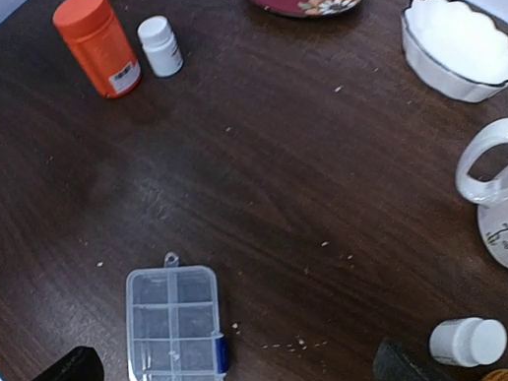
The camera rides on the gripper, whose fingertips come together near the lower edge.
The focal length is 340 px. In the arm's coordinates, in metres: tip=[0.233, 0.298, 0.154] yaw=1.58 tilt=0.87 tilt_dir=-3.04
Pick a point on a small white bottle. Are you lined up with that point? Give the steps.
Small white bottle: pixel (155, 32)
Spot straight below the gripper: (262, 353)
Gap right in the picture ≈ -0.081 m
Gap up in the picture ≈ 0.265 m
Picture right, in the arm's axes = (cos(yaw), sin(yaw)) = (cos(1.58), sin(1.58)) = (-0.009, 1.000)
Picture up, in the arm's axes = (-sin(yaw), cos(yaw)) = (-1.000, -0.009)
Move = gap right × picture right + gap up × picture up = -0.081 × (-0.009, 1.000) + 0.265 × (-1.000, -0.009) = (-0.264, -0.083) m
Target = tip + move = (0.233, 0.298) + (-0.264, -0.083) = (-0.031, 0.215) m
Length of the move = √((-0.264)² + (-0.083)²) = 0.277 m
Lined up (within 0.02 m)? 0.277 ≥ 0.02, so no
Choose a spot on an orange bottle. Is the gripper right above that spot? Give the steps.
Orange bottle: pixel (87, 23)
Spot straight below the gripper: (262, 353)
Gap right in the picture ≈ -0.126 m
Gap up in the picture ≈ 0.242 m
Picture right, in the arm's axes = (cos(yaw), sin(yaw)) = (cos(1.58), sin(1.58)) = (-0.009, 1.000)
Picture up, in the arm's axes = (-sin(yaw), cos(yaw)) = (-1.000, -0.009)
Move = gap right × picture right + gap up × picture up = -0.126 × (-0.009, 1.000) + 0.242 × (-1.000, -0.009) = (-0.241, -0.128) m
Target = tip + move = (0.233, 0.298) + (-0.241, -0.128) = (-0.008, 0.170) m
Length of the move = √((-0.241)² + (-0.128)²) = 0.273 m
Lined up (within 0.02 m)? 0.273 ≥ 0.02, so no
